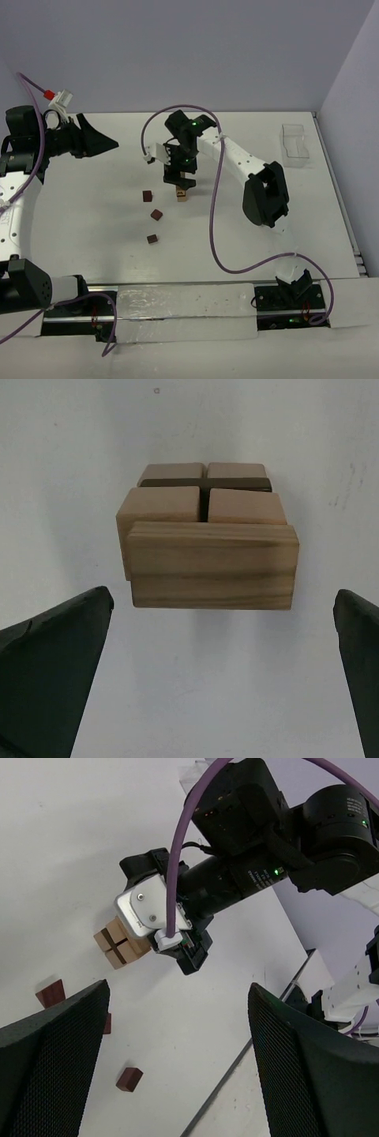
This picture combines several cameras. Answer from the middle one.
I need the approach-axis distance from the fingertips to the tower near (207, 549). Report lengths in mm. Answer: It's 5 millimetres.
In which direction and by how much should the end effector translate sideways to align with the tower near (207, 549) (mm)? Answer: 4 millimetres to the left.
